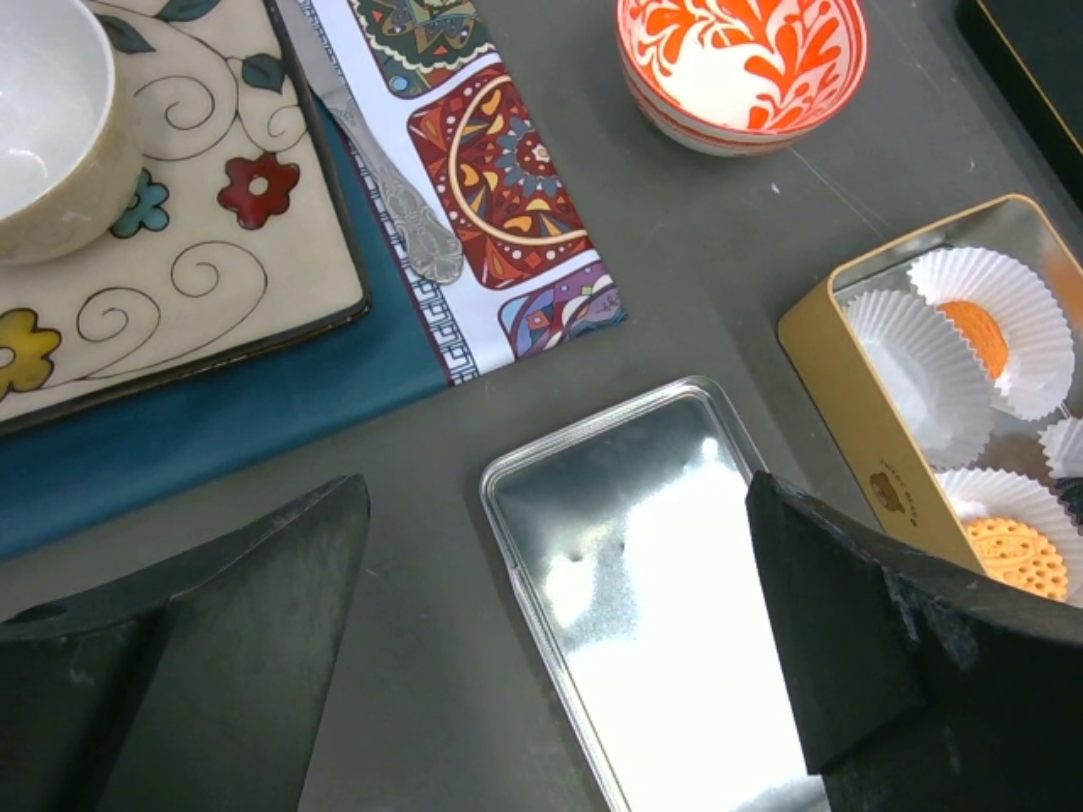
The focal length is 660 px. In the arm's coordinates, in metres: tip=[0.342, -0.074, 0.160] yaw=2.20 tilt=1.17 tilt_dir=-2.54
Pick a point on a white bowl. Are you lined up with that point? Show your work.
White bowl: pixel (61, 63)
Spot straight below the gripper: (536, 549)
Error right in the picture: about -0.203 m
Error up in the picture: about 0.192 m
Picture right, in the arm's axes = (cos(yaw), sin(yaw)) = (cos(2.20), sin(2.20)) = (-0.589, 0.808)
Picture up, in the arm's axes = (-sin(yaw), cos(yaw)) = (-0.808, -0.589)
Move = error right * picture right + error up * picture up = -0.203 * (-0.589, 0.808) + 0.192 * (-0.808, -0.589) = (-0.036, -0.277) m
New position = tip + move = (0.342, -0.074) + (-0.036, -0.277) = (0.306, -0.351) m
Length of the move = sqrt((-0.036)^2 + (-0.277)^2) = 0.279 m
Lined up (within 0.02 m)? 0.279 >= 0.02, so no
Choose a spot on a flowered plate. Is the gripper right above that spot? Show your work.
Flowered plate: pixel (230, 257)
Spot straight below the gripper: (536, 549)
Error right in the picture: about -0.138 m
Error up in the picture: about 0.124 m
Picture right, in the arm's axes = (cos(yaw), sin(yaw)) = (cos(2.20), sin(2.20)) = (-0.589, 0.808)
Picture up, in the arm's axes = (-sin(yaw), cos(yaw)) = (-0.808, -0.589)
Move = error right * picture right + error up * picture up = -0.138 * (-0.589, 0.808) + 0.124 * (-0.808, -0.589) = (-0.019, -0.185) m
New position = tip + move = (0.342, -0.074) + (-0.019, -0.185) = (0.323, -0.259) m
Length of the move = sqrt((-0.019)^2 + (-0.185)^2) = 0.186 m
Lined up (within 0.02 m)? 0.186 >= 0.02, so no
